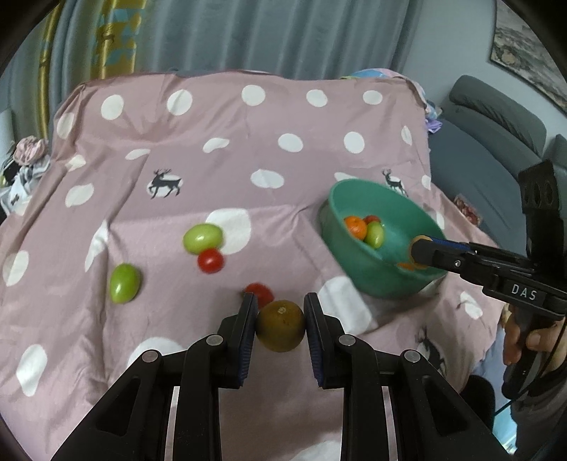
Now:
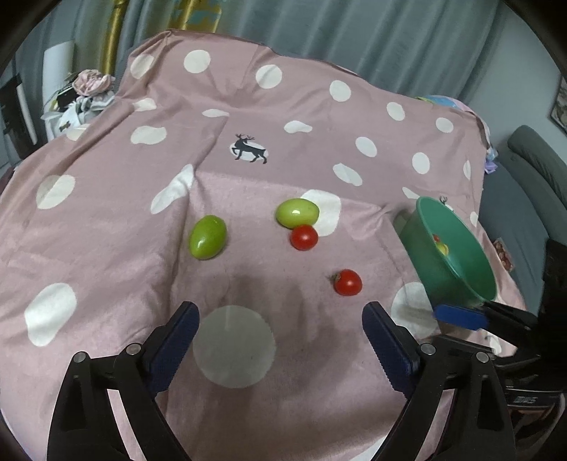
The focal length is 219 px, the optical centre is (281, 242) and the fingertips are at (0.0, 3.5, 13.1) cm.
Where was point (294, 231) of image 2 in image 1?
[200, 257]
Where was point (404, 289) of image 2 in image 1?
[326, 287]
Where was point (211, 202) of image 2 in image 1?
[127, 249]
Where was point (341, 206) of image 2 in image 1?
[250, 217]
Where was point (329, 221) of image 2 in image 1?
[240, 236]
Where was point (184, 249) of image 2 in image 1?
[109, 297]
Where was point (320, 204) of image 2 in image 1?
[224, 222]
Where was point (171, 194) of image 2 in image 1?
[92, 252]
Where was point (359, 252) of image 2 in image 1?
[274, 259]
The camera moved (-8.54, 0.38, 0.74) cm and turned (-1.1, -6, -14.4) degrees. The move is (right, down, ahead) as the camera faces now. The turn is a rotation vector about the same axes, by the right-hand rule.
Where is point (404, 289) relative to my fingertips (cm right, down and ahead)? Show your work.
Match in image 1: (326, 287)
Lens distortion: too large to triangulate
Depth by eye ≈ 22.5 cm
Right of the camera ≈ 14.6 cm
Down from the camera ≈ 5.6 cm
From the fingertips = (right, down, depth) - fingertips = (14.6, 5.6, 22.5) - (0.0, 3.5, 13.1) = (14.6, 2.1, 9.4) cm
If I closed now, would that point be between the fingertips? no
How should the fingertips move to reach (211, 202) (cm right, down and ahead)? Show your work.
Match in image 1: (127, 249)
Lens distortion: too large to triangulate
Depth by eye ≈ 23.6 cm
Right of the camera ≈ -8.0 cm
Down from the camera ≈ -4.5 cm
From the fingertips = (right, down, depth) - fingertips = (-8.0, -4.5, 23.6) - (0.0, 3.5, 13.1) = (-8.0, -8.0, 10.5) cm
If I closed now, would that point be between the fingertips? no
